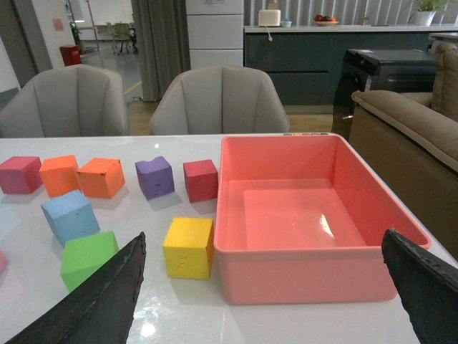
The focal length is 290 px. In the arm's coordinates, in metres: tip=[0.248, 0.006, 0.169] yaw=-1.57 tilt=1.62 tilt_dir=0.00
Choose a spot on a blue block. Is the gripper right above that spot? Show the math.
Blue block: pixel (69, 213)
Going straight down, the gripper lands: below the picture
Gap right in the picture ≈ -0.263 m
Gap up in the picture ≈ 0.285 m
Picture right, in the arm's axes = (cos(yaw), sin(yaw)) = (cos(-1.57), sin(-1.57)) = (0.001, -1.000)
Picture up, in the arm's axes = (-sin(yaw), cos(yaw)) = (1.000, 0.001)
Move = gap right × picture right + gap up × picture up = -0.263 × (0.001, -1.000) + 0.285 × (1.000, 0.001) = (0.285, 0.263) m
New position = tip + move = (0.248, 0.006) + (0.285, 0.263) = (0.533, 0.269) m
Length of the move = √(0.285² + 0.263²) = 0.388 m
Lined up (within 0.02 m)? 0.388 ≥ 0.02, so no
